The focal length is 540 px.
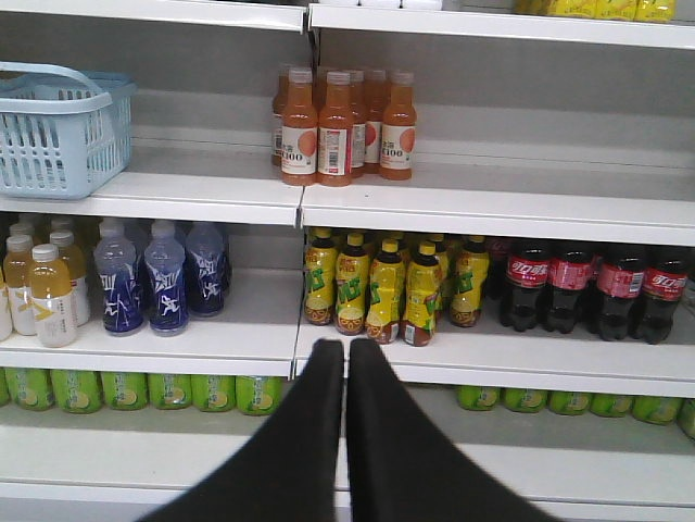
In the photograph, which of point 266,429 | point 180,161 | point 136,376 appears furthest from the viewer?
point 136,376

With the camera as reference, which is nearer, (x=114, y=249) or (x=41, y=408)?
(x=114, y=249)

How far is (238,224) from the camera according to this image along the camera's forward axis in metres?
1.266

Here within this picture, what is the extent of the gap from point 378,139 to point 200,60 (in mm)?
406

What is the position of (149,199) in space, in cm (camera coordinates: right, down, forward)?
(-31.2, -7.0, 86.1)

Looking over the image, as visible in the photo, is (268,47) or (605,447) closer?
(268,47)

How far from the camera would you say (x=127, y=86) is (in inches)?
36.44

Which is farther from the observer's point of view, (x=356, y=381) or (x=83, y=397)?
(x=83, y=397)

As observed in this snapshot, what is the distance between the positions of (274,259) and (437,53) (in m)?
0.591

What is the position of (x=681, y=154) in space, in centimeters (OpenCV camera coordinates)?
(73.5, -19.4, 118.6)

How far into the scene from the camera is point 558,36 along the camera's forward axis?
0.761m

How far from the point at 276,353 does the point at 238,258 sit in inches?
14.29

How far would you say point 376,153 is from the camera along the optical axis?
41.90 inches

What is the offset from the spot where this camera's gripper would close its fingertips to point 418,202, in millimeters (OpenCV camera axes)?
(125, -99, 798)

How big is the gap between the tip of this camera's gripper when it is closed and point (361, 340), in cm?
1.2

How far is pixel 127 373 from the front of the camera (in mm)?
1158

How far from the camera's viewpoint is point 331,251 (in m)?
1.031

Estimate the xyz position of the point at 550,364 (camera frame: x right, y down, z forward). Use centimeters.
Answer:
(38.5, 22.9, 101.9)

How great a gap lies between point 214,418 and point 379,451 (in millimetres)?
1215

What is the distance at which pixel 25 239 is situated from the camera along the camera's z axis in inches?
37.82

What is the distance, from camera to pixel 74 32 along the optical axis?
42.93 inches

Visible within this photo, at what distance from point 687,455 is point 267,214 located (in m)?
1.045

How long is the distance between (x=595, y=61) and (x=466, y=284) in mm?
531

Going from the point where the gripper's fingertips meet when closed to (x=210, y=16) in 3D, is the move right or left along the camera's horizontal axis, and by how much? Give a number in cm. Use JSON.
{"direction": "left", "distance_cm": 18.7}

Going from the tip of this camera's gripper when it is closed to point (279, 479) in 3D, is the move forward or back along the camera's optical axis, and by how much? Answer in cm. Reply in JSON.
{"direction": "back", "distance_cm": 5.4}

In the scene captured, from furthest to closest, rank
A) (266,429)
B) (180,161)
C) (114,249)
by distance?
1. (180,161)
2. (114,249)
3. (266,429)

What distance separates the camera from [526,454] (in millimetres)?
1146
